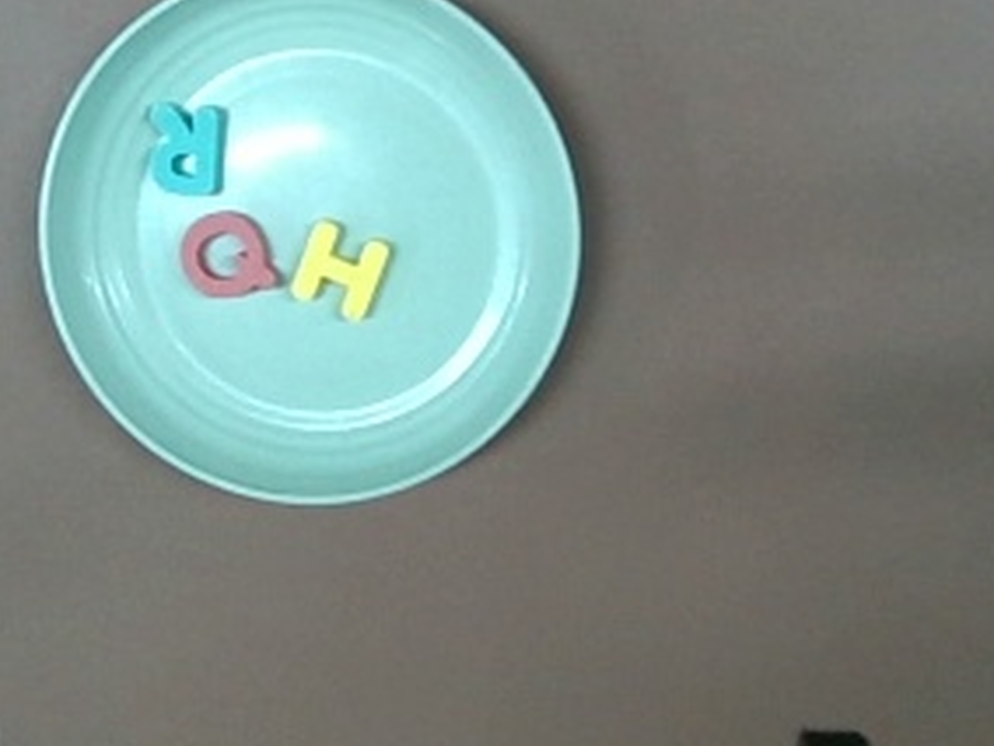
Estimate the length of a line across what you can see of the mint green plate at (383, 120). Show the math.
Physical span ≈ 20.0 cm
Opposite edges: (40, 232), (579, 232)
Apparent span = 579 - 40 = 539 px
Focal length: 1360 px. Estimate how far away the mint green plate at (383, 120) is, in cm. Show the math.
Distance from the camera = focal length × physical span / apparent span = 1360 × 20.0 / 539 = 50.5 cm
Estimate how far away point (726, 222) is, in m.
0.516
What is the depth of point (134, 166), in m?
0.515
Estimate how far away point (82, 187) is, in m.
0.510
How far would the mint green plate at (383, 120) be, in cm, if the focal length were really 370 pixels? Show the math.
Distance from the camera = focal length × physical span / apparent span = 370 × 20.0 / 539 = 13.7 cm
